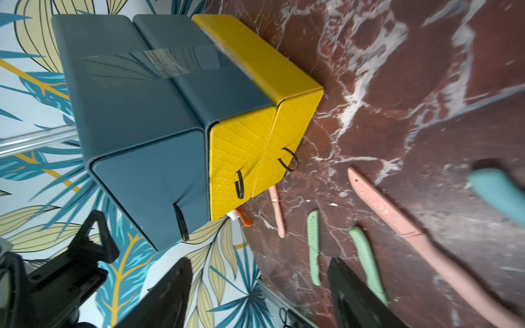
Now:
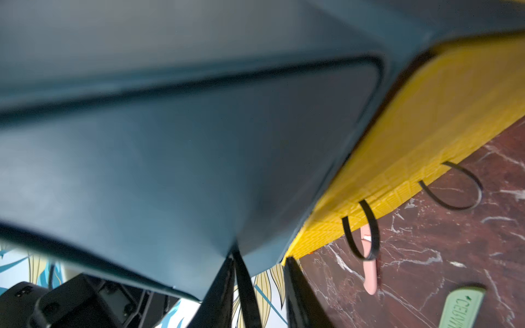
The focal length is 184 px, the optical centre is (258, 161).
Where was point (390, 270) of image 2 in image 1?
[288, 217]
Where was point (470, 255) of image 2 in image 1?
[310, 193]
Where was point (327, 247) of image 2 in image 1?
[258, 216]
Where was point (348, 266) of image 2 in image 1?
[270, 224]
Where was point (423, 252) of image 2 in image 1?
[297, 199]
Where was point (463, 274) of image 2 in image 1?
[310, 205]
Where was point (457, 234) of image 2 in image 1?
[305, 184]
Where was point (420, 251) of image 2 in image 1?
[296, 199]
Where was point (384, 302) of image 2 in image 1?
[290, 240]
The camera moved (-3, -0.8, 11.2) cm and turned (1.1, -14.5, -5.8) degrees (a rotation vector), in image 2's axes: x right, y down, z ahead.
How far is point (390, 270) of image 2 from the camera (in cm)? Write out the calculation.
In image 1: (288, 217)
Lens distortion: small, but non-square pixels can throw off triangulation
Estimated depth ≈ 24.3 cm
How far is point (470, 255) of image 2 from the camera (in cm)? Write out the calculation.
In image 1: (310, 193)
Lens distortion: small, but non-square pixels can throw off triangulation
Estimated depth ≈ 15.8 cm
